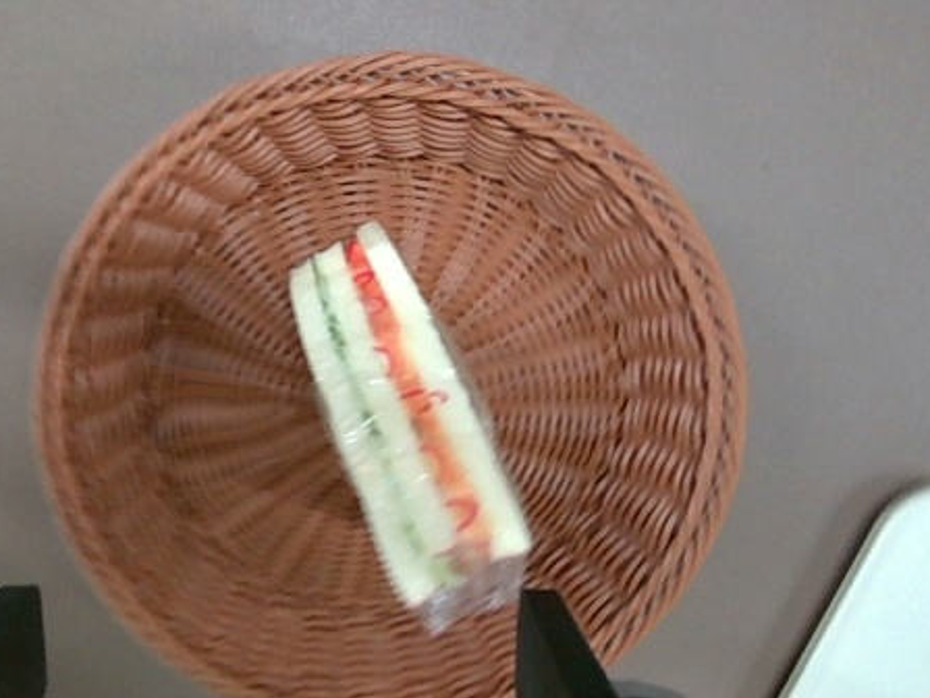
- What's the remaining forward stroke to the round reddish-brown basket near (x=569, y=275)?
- Ignoring sideways offset, the round reddish-brown basket near (x=569, y=275) is ahead of the fingertips along the tool axis by 20.3 cm.
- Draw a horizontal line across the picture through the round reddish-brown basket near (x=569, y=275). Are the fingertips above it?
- No.
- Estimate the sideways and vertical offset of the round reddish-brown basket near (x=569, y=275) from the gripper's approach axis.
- To center the round reddish-brown basket near (x=569, y=275) on the tool axis, the gripper moves 11.2 cm right and 4.9 cm up.
